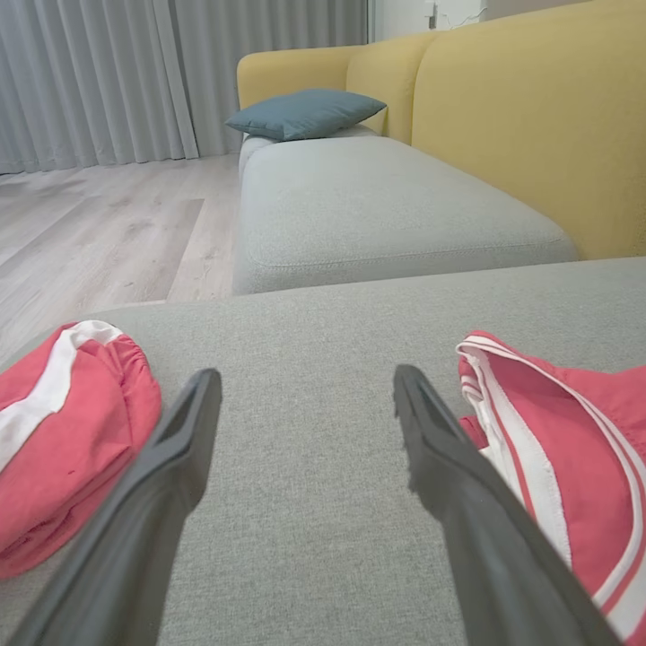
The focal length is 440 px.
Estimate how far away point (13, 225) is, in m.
2.18
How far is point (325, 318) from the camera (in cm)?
43.0
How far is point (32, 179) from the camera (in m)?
3.22
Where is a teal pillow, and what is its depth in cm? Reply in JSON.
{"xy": [310, 113], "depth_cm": 161.3}
